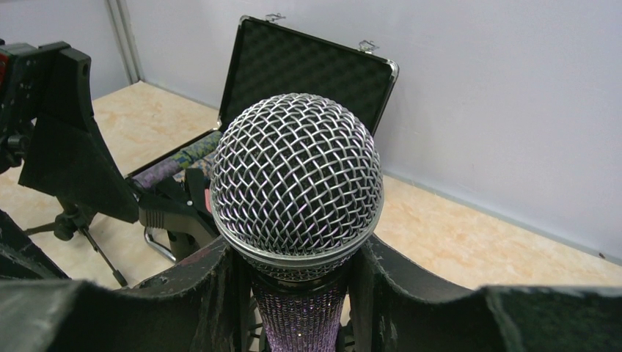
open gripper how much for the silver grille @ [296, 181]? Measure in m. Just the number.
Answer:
0.049
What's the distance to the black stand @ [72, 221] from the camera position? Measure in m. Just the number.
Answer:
0.420
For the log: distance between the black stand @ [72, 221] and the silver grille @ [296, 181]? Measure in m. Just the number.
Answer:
0.469
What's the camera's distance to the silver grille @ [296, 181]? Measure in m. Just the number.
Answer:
0.079
